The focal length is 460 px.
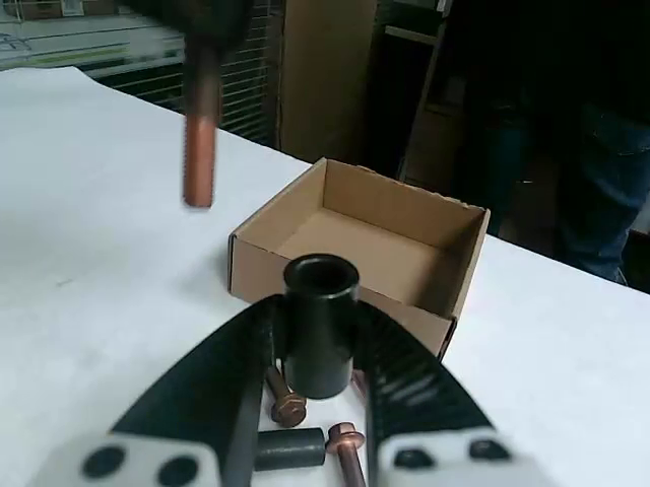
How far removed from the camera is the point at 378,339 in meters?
0.115

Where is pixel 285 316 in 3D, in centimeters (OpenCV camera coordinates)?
(-1.4, 2.0, 12.9)

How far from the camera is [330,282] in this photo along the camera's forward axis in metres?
0.136

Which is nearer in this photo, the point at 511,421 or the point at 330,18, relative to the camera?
the point at 511,421

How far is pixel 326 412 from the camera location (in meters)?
0.261

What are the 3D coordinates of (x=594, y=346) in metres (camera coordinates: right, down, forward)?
(0.195, 0.077, 0.345)

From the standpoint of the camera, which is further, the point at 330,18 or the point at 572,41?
the point at 330,18

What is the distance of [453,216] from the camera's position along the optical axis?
0.395m

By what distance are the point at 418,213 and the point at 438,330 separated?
0.157 metres

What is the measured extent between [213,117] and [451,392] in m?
0.099

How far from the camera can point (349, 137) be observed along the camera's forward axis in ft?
5.112

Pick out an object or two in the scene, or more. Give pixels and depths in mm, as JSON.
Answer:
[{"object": "loose sleeve", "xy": [289, 448], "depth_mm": 224}, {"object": "black sleeve", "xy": [322, 305], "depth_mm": 121}]

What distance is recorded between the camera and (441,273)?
388 mm

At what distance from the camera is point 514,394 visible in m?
0.295

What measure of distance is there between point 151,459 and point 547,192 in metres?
1.169

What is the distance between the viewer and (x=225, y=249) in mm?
374

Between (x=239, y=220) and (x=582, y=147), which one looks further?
(x=582, y=147)

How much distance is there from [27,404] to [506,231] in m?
1.140
